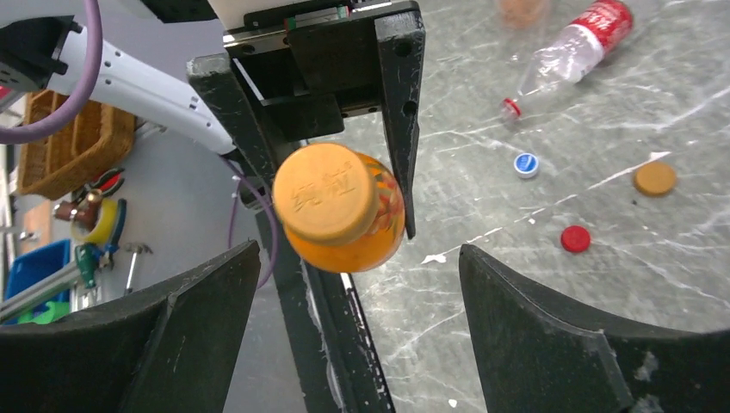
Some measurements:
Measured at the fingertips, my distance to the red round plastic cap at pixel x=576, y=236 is 15.2 inches.
